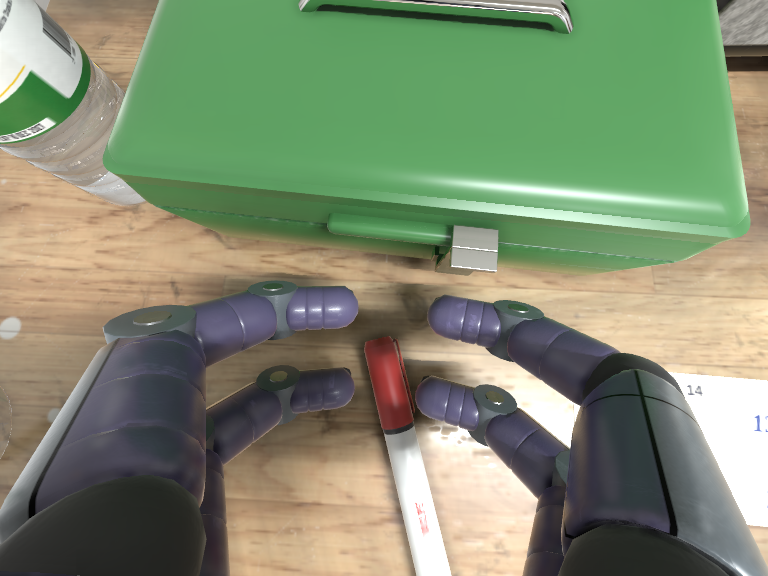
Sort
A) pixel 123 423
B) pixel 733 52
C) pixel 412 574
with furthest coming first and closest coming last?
pixel 733 52
pixel 412 574
pixel 123 423

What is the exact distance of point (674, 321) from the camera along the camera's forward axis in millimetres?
169

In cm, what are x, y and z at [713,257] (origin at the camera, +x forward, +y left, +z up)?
(17.7, -21.2, 2.0)

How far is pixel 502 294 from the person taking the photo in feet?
0.57

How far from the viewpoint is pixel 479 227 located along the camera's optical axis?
109mm

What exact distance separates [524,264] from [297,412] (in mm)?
144

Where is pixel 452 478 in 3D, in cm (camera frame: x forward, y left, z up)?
(15.3, -3.8, -10.6)

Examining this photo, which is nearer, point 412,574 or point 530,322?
point 530,322

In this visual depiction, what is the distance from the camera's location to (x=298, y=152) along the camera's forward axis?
100 mm

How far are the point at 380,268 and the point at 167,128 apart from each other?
0.12 m

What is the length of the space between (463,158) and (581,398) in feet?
0.29

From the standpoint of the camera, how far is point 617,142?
10.0 centimetres

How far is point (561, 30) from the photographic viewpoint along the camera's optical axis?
0.11 m

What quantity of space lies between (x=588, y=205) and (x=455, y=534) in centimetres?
17.3

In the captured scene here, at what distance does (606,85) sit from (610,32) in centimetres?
2.6

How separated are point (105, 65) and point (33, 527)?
1.045ft

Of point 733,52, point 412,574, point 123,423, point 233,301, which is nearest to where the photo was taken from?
point 123,423

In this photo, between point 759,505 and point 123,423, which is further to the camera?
point 759,505

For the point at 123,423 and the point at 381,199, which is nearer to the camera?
the point at 123,423

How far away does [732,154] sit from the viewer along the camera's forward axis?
10.0cm

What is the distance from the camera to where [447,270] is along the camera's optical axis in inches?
5.47

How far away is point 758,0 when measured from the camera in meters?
0.15

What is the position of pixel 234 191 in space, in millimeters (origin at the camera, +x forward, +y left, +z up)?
(109, 59, 38)
